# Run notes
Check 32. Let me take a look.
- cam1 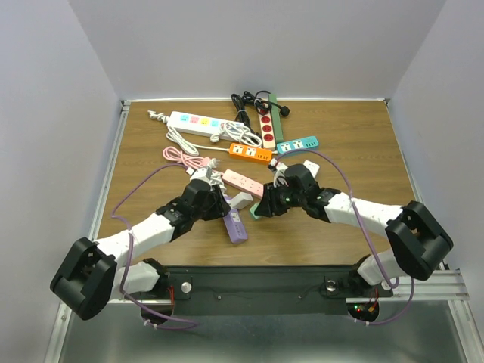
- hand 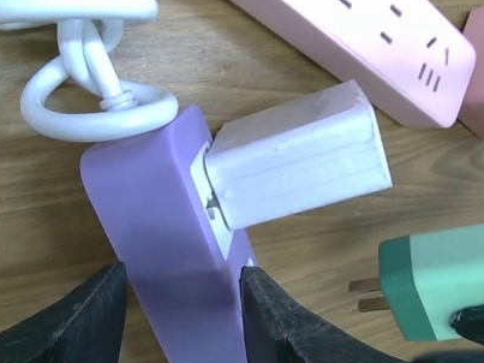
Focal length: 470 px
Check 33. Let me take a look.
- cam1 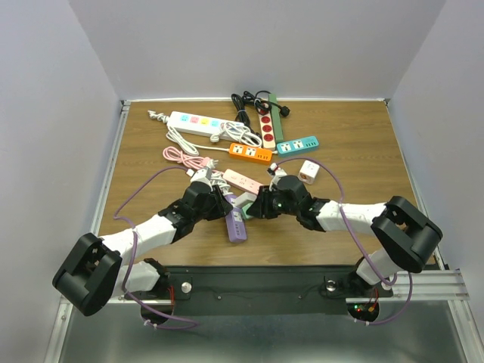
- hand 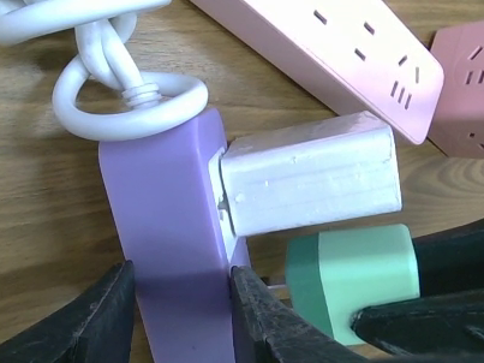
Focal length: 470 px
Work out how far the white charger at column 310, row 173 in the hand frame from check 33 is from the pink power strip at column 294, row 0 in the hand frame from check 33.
about 7.7cm
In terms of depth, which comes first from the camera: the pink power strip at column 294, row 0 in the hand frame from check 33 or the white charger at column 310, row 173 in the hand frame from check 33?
the white charger
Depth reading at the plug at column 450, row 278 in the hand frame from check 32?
about 17.0cm
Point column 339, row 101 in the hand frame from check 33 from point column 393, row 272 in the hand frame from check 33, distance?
about 9.4cm
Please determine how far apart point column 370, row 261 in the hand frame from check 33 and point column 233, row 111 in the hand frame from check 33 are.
about 8.9cm
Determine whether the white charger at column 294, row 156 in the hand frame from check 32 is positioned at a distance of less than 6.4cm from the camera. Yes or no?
no
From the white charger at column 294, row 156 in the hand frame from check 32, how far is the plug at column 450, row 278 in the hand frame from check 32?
about 7.3cm
